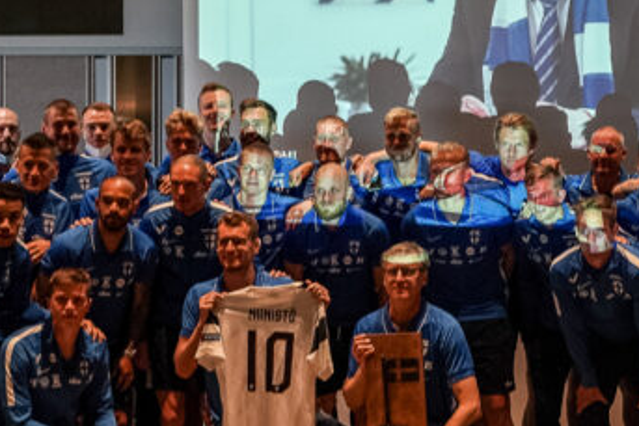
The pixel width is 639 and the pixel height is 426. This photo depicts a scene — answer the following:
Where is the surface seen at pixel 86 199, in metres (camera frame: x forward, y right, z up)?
(6.31, -1.08, 0.06)

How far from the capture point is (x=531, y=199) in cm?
620

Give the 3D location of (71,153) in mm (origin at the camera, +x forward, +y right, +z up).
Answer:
(6958, -1268, 310)

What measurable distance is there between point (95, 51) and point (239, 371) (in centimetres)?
384

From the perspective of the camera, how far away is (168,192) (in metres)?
6.56

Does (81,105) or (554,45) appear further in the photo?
(81,105)

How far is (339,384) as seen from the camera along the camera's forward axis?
6334mm

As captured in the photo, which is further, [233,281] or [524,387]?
[524,387]

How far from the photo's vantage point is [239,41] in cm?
785

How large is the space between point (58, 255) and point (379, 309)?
146 cm

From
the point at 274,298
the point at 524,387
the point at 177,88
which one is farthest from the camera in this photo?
the point at 177,88

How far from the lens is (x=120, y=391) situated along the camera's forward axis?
614 cm

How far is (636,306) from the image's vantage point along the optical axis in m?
5.60

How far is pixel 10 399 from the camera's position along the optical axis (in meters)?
5.55

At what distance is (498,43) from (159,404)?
2927mm

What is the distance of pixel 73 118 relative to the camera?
6948mm

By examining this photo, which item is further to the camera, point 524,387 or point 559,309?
point 524,387

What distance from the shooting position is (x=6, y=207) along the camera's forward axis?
559cm

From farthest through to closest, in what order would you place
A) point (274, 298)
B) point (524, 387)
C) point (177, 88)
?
point (177, 88) > point (524, 387) > point (274, 298)

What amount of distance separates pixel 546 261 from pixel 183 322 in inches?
67.7

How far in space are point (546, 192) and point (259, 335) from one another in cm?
151

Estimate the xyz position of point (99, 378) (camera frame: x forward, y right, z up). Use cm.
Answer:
(575, -92, -70)

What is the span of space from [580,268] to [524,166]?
82cm
